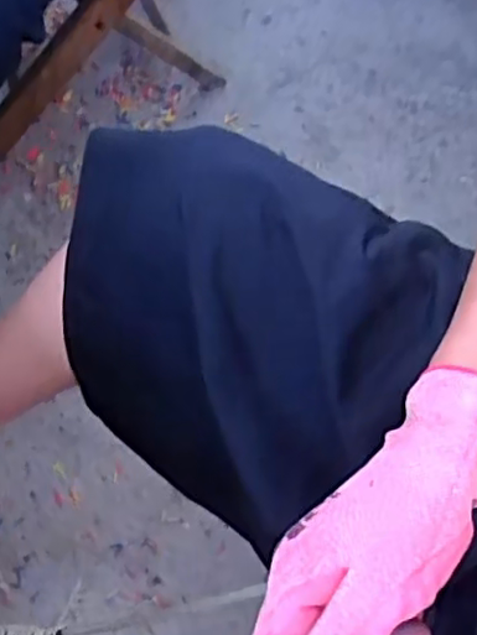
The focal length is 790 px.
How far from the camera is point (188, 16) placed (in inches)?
54.63

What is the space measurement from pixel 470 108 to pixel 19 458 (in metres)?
0.89

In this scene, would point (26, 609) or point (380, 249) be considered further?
point (26, 609)

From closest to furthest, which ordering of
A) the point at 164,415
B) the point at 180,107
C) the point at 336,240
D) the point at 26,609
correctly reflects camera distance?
the point at 336,240 < the point at 164,415 < the point at 26,609 < the point at 180,107

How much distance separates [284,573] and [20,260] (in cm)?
87.0

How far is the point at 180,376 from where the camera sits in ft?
1.95

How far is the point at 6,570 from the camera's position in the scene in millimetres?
875

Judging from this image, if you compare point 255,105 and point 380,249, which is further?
point 255,105

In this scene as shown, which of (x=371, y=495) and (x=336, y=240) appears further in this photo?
(x=336, y=240)

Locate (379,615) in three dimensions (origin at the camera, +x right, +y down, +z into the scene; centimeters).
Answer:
(5.0, 10.7, 28.5)

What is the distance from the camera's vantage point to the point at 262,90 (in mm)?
1254

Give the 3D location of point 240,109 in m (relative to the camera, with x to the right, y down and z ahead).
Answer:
(0.003, -0.323, 1.229)

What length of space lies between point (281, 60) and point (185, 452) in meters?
0.85

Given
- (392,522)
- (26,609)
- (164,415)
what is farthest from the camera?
(26,609)

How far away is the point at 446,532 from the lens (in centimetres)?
29.8

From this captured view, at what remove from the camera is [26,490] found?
0.93m

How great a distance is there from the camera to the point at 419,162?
121.6cm

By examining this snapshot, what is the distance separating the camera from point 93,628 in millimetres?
851

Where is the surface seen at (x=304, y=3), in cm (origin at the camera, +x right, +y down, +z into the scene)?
(11.3, -54.6, 137.7)

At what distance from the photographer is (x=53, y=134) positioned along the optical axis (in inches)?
46.95

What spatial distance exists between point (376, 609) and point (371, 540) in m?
0.03

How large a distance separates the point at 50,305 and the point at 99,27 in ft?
1.92

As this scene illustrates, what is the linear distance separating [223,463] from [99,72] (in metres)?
0.84
